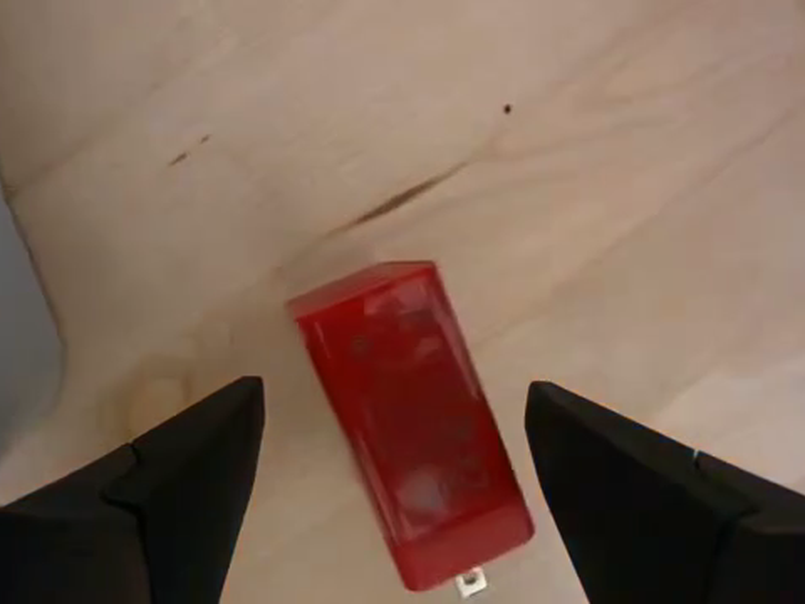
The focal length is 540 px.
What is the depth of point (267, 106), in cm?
12.7
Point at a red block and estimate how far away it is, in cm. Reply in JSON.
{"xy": [408, 416], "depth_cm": 9.4}
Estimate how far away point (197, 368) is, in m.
0.131
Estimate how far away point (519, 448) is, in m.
0.147
